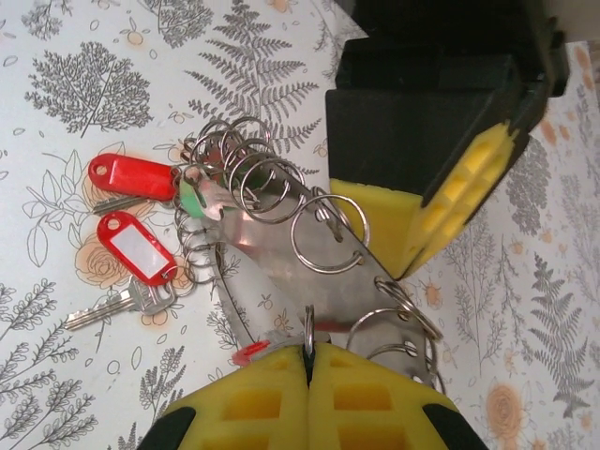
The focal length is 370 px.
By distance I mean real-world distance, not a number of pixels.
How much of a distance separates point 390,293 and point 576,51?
0.636m

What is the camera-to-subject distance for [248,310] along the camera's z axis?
22.3 cm

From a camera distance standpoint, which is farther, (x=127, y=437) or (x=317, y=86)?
(x=317, y=86)

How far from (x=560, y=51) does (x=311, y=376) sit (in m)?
0.138

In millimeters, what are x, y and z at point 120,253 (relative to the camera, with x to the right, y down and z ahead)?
(-97, 15, 194)

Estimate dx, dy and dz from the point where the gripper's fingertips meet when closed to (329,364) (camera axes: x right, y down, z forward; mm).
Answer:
(5, -5, -14)

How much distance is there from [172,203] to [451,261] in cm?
23.2

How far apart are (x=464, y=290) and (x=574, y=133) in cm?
32.6

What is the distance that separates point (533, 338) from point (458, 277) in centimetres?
11.0

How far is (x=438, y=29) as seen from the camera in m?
0.106

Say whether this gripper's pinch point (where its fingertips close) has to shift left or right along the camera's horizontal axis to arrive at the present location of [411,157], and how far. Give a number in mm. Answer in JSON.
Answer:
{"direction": "right", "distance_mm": 31}

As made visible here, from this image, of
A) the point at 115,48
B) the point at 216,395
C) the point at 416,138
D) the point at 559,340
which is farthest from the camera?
the point at 559,340

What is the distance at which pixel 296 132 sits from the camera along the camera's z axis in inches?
10.61

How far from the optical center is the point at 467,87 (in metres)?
0.106

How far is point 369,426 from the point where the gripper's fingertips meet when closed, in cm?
3.7

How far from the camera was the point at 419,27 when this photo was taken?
10.9cm

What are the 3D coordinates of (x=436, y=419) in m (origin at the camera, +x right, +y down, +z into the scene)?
(0.021, 0.031, 0.058)

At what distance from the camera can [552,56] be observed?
125mm

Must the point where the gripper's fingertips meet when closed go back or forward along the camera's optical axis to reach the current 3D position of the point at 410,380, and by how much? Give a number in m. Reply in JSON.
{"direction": "back", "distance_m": 0.023}

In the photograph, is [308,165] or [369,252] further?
[308,165]

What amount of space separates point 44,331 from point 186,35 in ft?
0.649

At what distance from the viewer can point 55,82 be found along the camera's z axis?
0.659ft

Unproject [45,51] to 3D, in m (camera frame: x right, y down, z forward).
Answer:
(-0.143, -0.097, 0.202)

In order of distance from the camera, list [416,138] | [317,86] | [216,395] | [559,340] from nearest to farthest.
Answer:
[216,395] → [416,138] → [317,86] → [559,340]

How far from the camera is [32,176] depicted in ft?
0.610

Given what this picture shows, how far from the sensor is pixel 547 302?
36.8cm

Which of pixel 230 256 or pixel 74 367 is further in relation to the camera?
pixel 230 256
